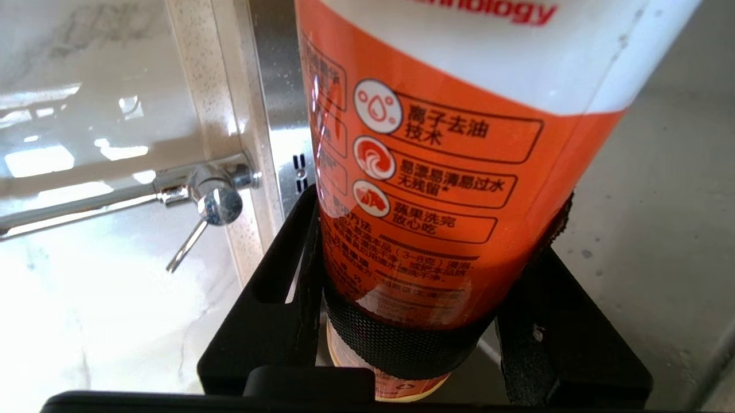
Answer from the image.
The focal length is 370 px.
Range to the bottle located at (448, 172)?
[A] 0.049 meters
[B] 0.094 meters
[A]
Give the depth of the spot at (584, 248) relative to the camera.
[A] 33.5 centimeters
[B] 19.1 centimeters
[A]
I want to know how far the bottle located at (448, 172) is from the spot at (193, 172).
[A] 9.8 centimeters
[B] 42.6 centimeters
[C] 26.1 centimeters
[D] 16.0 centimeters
[B]
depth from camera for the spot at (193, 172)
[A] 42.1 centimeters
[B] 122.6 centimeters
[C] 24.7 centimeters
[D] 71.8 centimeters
[A]
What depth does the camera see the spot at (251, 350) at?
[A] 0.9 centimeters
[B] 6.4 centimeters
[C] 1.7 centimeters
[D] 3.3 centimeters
[B]
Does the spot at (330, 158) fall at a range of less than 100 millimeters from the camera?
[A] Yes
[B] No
[A]
